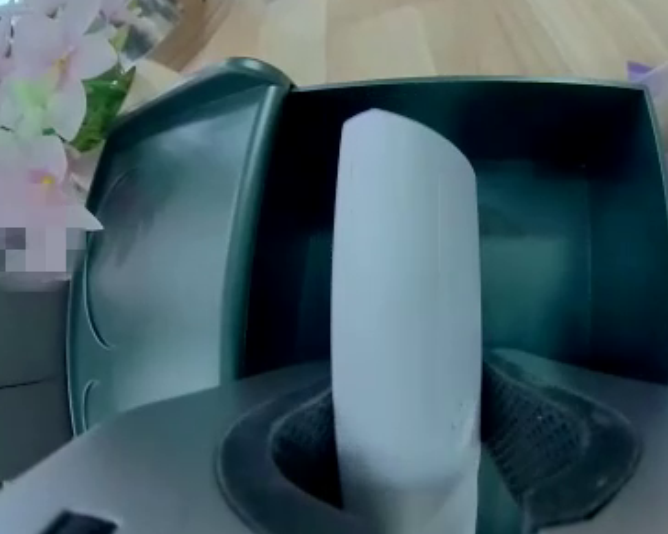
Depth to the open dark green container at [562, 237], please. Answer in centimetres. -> 9.4 centimetres.
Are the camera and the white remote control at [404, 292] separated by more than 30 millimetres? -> yep
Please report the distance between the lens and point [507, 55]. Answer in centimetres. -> 11.0 centimetres or so.
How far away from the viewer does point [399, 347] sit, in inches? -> Maybe 2.6 inches.
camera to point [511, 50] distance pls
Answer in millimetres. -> That's 109 millimetres.
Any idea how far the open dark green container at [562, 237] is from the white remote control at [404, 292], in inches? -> About 3.5 inches apart.
